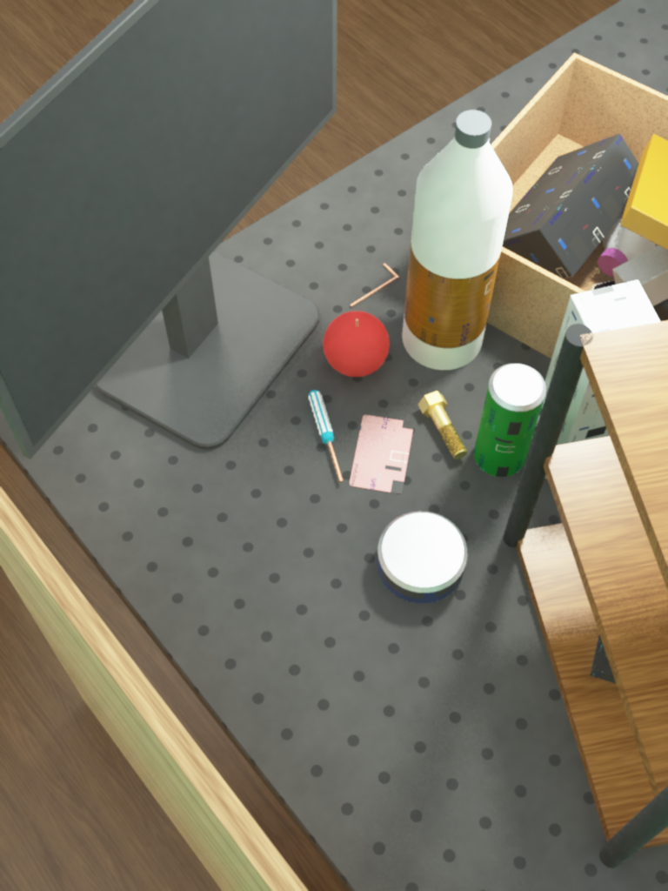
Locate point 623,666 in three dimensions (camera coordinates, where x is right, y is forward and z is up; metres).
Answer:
(0.220, 0.849, -0.169)

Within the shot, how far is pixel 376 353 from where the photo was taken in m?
1.152

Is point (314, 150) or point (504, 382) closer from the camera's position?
point (504, 382)

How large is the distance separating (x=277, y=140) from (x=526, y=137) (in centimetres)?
32.6

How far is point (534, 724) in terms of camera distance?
1005mm

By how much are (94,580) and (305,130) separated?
46.50 inches

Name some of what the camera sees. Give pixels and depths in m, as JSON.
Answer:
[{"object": "hex key", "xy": [380, 287], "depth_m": 1.253}, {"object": "bolt", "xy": [443, 423], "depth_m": 1.143}]

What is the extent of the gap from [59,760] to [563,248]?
128.5cm

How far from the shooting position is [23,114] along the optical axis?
29.82 inches

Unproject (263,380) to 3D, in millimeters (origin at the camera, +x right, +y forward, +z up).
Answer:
(-74, 1181, 69)

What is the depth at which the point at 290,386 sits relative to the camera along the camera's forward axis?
1.189 meters

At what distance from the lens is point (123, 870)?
6.017ft

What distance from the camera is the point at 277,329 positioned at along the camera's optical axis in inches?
47.82

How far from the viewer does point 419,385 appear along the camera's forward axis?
46.84 inches

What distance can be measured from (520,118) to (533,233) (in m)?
0.154

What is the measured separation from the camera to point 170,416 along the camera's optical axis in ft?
3.798

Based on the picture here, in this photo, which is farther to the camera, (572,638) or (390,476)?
(390,476)

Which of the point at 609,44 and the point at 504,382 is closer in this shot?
the point at 504,382
